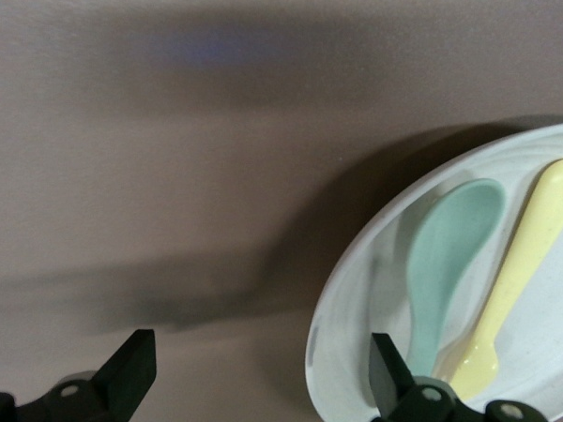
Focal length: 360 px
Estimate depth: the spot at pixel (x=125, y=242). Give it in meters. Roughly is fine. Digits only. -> 0.14
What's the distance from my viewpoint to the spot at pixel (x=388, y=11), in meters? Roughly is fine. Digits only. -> 0.12
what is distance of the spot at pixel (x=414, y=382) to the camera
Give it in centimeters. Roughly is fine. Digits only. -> 11
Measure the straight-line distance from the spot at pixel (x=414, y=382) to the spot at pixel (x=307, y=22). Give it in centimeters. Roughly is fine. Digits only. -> 12
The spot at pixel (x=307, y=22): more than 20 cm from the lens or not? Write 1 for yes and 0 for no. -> 0
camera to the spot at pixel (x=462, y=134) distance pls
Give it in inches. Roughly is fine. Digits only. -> 6
